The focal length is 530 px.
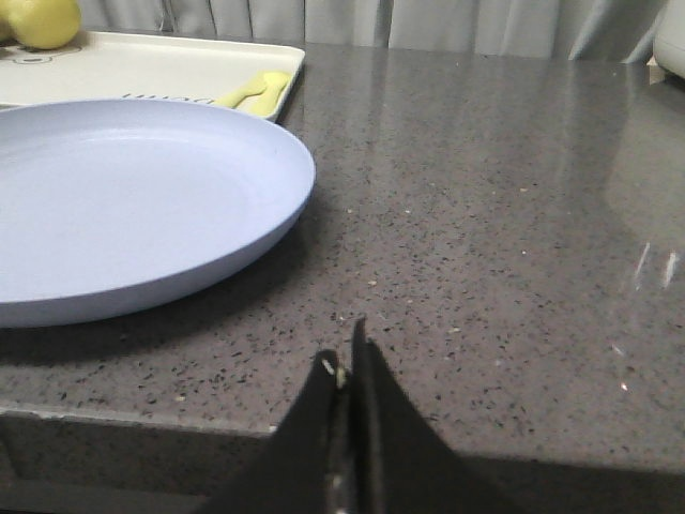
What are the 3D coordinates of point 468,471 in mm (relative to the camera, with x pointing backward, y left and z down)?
(-69, -17, 30)

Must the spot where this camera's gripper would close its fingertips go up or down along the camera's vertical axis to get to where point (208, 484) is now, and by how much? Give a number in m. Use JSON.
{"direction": "down", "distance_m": 0.051}

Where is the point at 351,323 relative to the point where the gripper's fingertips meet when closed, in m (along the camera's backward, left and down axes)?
(-0.108, -0.002, 0.002)

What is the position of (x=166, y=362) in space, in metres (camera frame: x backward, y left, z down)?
(-0.200, 0.065, 0.045)

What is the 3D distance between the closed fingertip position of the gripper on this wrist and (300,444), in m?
0.040

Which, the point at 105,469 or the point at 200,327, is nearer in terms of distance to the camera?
the point at 105,469

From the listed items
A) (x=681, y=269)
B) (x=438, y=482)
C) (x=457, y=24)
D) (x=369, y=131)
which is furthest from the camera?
(x=457, y=24)

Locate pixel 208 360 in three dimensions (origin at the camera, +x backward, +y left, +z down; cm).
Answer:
(-20.2, 5.0, 4.4)

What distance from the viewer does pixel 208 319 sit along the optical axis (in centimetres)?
22.2

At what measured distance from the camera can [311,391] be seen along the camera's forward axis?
0.305 feet

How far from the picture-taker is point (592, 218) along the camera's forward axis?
318 mm

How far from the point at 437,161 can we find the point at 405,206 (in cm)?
8.0

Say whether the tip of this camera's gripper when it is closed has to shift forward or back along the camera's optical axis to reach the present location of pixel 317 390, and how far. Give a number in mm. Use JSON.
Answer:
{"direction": "back", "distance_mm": 23}

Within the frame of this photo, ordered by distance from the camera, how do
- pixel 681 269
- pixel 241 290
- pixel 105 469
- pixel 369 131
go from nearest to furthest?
1. pixel 105 469
2. pixel 241 290
3. pixel 681 269
4. pixel 369 131

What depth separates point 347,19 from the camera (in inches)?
27.66

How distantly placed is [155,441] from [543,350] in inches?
5.97

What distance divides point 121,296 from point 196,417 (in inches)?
1.98

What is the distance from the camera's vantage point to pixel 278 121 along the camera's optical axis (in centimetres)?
43.7

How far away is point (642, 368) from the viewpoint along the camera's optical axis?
0.693 ft

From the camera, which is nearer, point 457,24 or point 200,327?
point 200,327

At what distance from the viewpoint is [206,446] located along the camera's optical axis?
0.584 feet

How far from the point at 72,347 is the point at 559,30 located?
698 mm

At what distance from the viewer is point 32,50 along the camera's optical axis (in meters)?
0.571

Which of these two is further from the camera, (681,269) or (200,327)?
(681,269)

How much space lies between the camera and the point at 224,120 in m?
0.353

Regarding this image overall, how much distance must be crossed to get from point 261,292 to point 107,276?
0.070 meters

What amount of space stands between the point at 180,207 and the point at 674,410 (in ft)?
0.820
